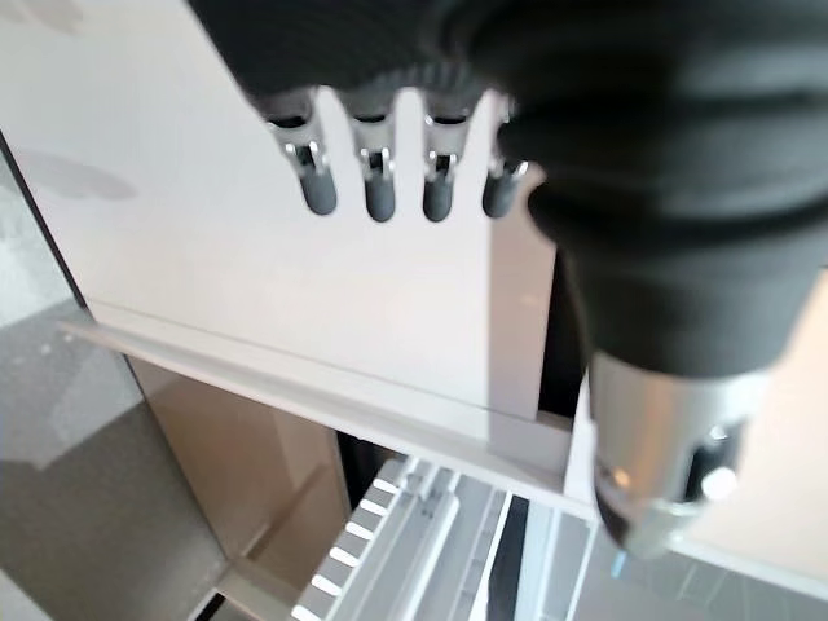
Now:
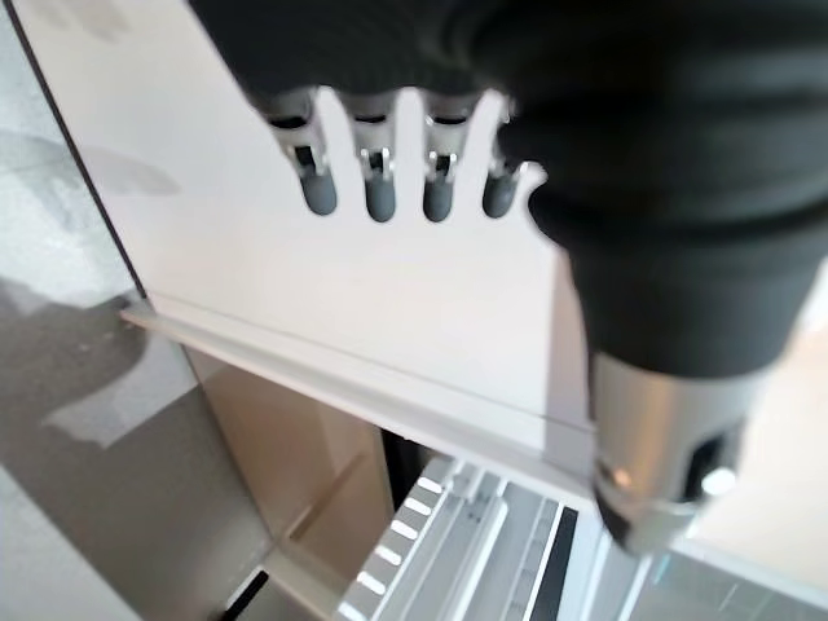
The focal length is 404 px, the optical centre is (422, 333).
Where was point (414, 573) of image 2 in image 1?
[368, 572]
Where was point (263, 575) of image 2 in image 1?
[218, 597]
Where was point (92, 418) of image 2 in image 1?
[26, 437]
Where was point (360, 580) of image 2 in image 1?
[314, 583]
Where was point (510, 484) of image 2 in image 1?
[463, 478]
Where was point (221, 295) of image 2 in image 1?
[167, 302]
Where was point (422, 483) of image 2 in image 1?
[377, 484]
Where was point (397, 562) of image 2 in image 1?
[351, 562]
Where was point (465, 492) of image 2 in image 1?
[418, 489]
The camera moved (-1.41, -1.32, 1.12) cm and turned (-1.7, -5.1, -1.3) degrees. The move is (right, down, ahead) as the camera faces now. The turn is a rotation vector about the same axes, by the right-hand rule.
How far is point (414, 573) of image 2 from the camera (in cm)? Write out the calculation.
Match in image 1: (368, 572)
Lens distortion: small
Corrected for the turn = (368, 572) rotated by (1.7, 5.1, 1.3) degrees = (400, 553)
Parallax in y = 553 − 573 = -20 px
Pixels from centre = 553 − 333 = 220 px
Depth = (focal length × move down − pixels from centre × move ahead) ÷ parallax = (404 × (-1.32) − 220 × 1.12) ÷ (-20) = (-533.28 − 246.4) ÷ (-20) = -779.68 ÷ (-20) = 39.0 cm
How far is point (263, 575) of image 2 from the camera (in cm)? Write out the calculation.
Match in image 1: (218, 597)
Lens distortion: small
Corrected for the turn = (218, 597) rotated by (1.7, 5.1, 1.3) degrees = (259, 566)
Parallax in y = 566 − 575 = -9 px, too small to triangulate
Estimated depth ≈ 98.7 cm
